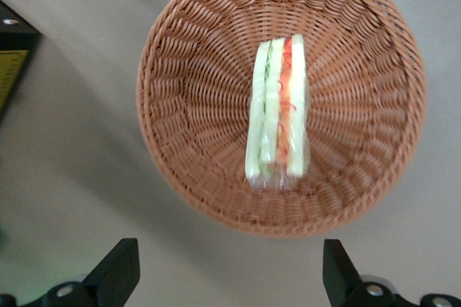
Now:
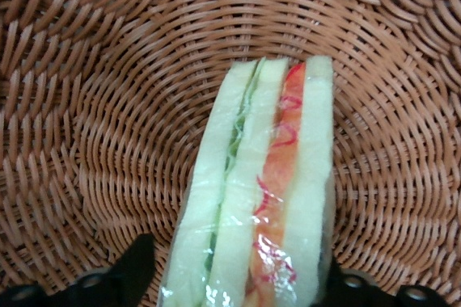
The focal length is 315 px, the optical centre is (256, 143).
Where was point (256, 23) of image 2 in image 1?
[269, 24]
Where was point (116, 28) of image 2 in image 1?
[204, 34]
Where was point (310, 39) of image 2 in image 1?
[293, 28]
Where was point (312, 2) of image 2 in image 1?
[292, 11]
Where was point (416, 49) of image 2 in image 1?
[342, 27]
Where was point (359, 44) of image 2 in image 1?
[315, 28]
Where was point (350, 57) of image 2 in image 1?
[312, 34]
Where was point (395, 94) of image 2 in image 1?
[335, 48]
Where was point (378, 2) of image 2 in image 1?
[322, 8]
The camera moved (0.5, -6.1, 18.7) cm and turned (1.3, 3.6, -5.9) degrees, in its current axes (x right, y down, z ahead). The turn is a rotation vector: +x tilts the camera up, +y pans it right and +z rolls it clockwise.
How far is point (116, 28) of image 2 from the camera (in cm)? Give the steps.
Same point in image 1: (204, 34)
Lens distortion: small
Corrected for the turn = (204, 34) rotated by (-1.3, -3.6, 5.9) degrees = (195, 35)
Shift in x = 195 - 116 = 79 px
Pixels from centre = 195 - 256 = -61 px
Depth = (focal length × move right - pixels from centre × move ahead) / shift = (315 × 0.5 - (-61) × 18.7) / 79 = (157.5 - (-1140.7)) / 79 = 1298.2 / 79 = 16.4 cm
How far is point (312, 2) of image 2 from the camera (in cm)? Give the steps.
Same point in image 1: (292, 11)
Lens distortion: small
Corrected for the turn = (292, 11) rotated by (-1.3, -3.6, 5.9) degrees = (285, 23)
Shift in x = 285 - 312 = -27 px
Pixels from centre = 285 - 256 = 29 px
Depth = (focal length × move right - pixels from centre × move ahead) / shift = (315 × 0.5 - 29 × 18.7) / (-27) = (157.5 - 542.3) / (-27) = -384.8 / (-27) = 14.3 cm
